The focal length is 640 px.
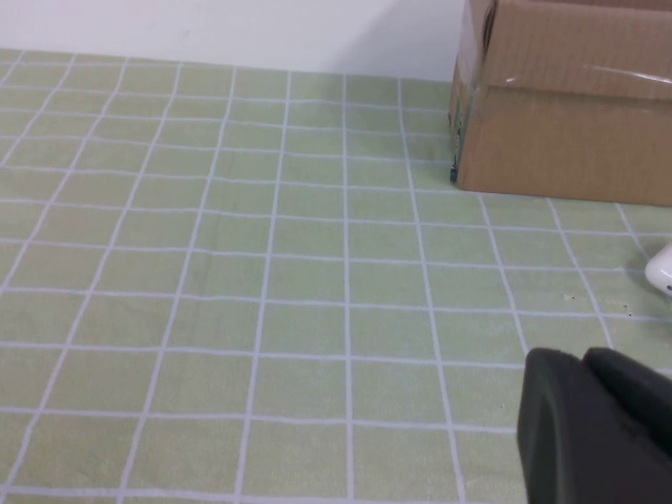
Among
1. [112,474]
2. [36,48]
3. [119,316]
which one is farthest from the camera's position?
[36,48]

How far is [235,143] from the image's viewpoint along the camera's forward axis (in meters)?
0.506

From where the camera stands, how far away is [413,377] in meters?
0.338

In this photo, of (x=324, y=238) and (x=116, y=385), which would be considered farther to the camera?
(x=324, y=238)

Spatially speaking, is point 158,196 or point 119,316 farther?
point 158,196

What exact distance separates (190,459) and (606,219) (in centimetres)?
32.3

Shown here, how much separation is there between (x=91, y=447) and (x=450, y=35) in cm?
44.9

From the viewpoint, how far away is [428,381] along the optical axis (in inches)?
13.21

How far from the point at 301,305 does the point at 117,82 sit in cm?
32.2

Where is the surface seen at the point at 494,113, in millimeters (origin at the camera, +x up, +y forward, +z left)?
(101, 422, -106)

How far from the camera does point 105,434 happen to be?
304 mm

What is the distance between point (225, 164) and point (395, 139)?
0.141m

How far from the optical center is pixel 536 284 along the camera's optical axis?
396 mm

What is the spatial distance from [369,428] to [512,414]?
0.242 feet

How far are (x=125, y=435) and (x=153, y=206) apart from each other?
183 millimetres

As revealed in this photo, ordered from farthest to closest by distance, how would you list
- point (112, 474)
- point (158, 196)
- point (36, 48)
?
1. point (36, 48)
2. point (158, 196)
3. point (112, 474)

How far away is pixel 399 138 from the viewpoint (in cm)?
52.3

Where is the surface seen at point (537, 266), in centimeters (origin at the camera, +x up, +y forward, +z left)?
(0.0, 40.9, -13.1)

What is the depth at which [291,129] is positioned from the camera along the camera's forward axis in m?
0.526

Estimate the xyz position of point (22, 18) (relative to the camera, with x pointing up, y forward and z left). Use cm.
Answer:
(22.5, 58.1, 28.0)

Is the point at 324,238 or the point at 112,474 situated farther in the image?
the point at 324,238

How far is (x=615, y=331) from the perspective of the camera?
0.369 m

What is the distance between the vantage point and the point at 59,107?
0.533 metres
